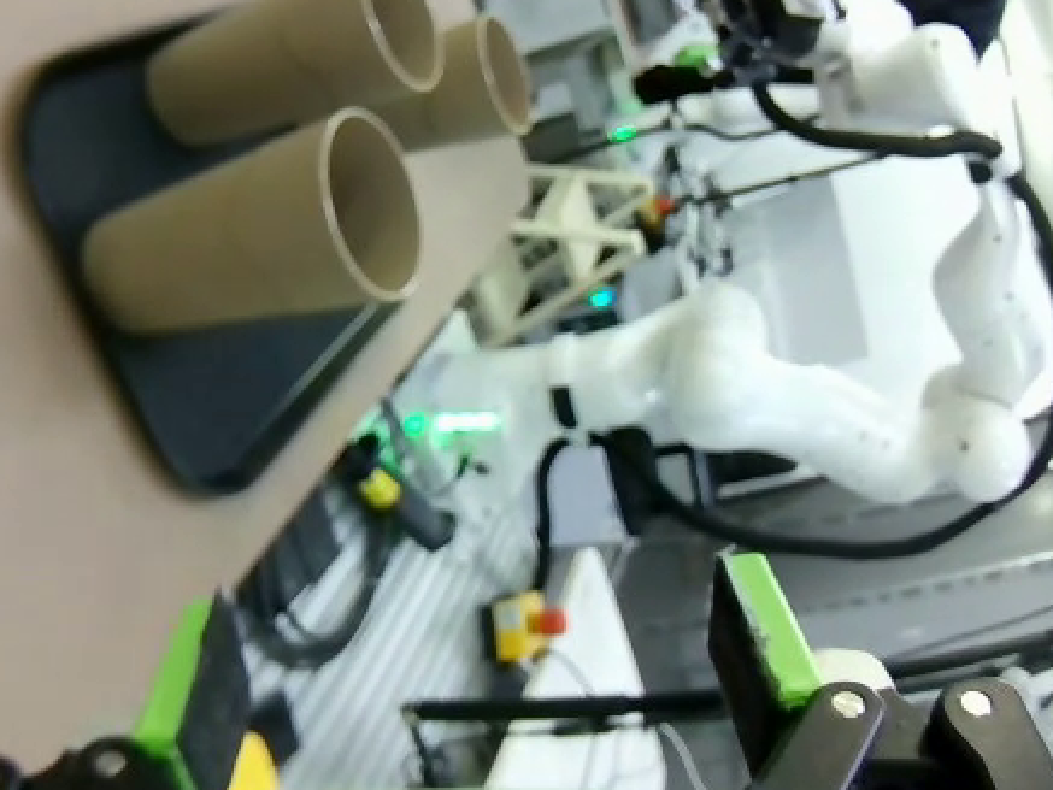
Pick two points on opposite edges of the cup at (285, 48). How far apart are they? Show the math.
Physical size ≈ 16.8 cm
Edge pixels: (147, 87), (428, 9)
Size in pixels = √((428 - 147)² + (87 - 9)²) = 292 px
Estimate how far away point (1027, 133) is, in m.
3.404
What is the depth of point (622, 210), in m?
2.244
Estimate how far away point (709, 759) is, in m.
2.343
